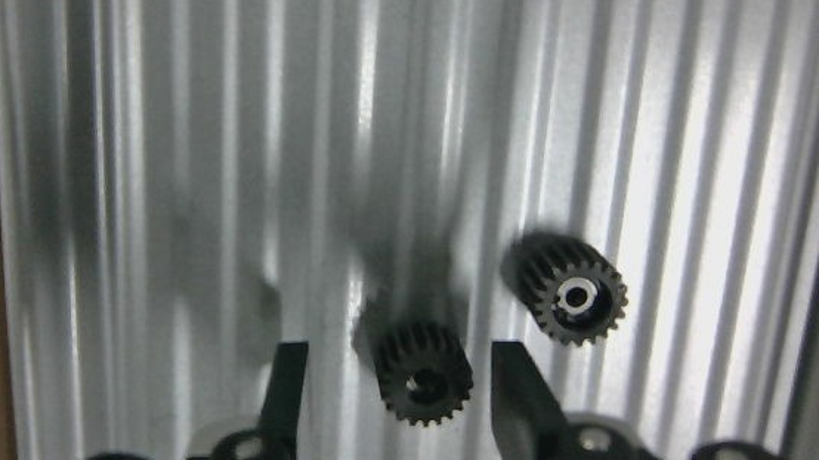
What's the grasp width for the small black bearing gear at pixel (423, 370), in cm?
About 2 cm.
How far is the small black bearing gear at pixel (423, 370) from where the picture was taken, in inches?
Depth: 6 in.
